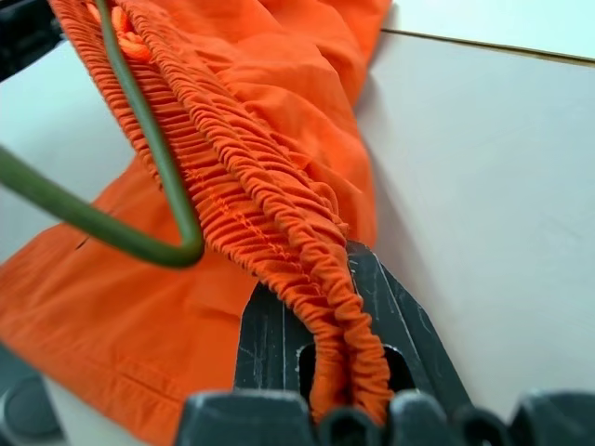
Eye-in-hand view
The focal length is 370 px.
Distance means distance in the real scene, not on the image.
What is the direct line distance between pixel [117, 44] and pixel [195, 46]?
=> 2.9 cm.
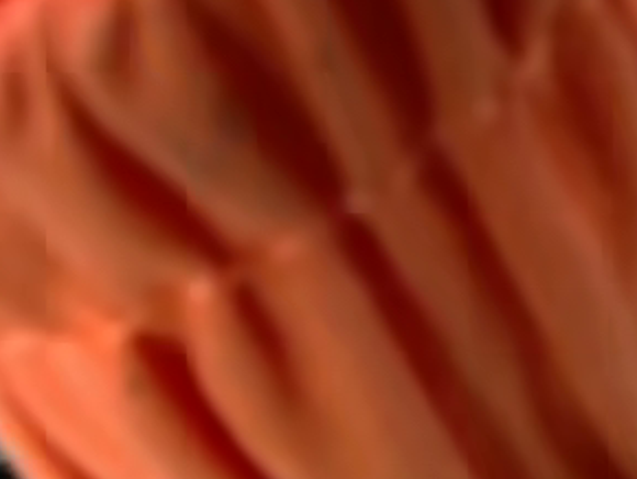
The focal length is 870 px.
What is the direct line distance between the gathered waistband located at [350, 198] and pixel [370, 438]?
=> 1.8 cm.
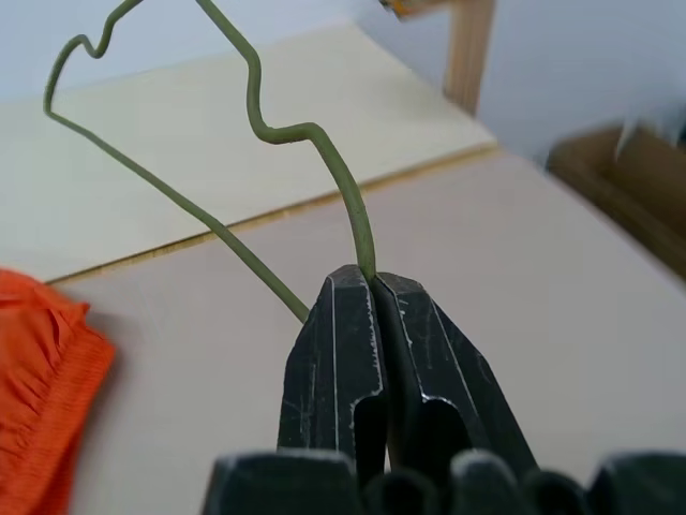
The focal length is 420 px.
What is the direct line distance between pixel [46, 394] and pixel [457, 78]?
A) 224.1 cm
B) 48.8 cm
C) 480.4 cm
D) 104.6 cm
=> B
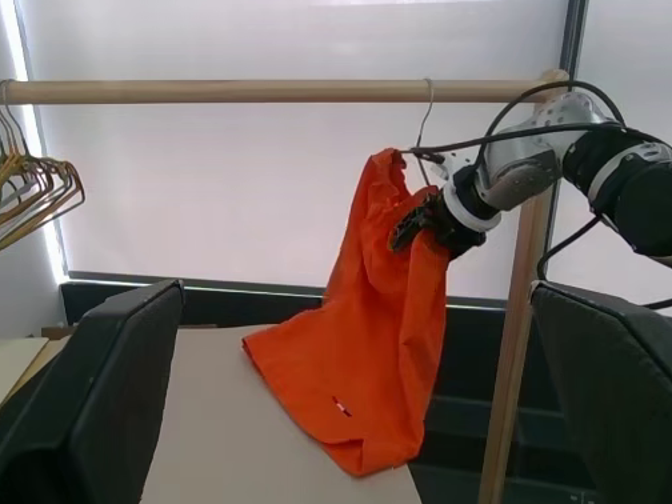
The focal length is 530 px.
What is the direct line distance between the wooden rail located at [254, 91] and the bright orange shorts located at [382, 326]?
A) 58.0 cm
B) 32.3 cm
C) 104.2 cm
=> B
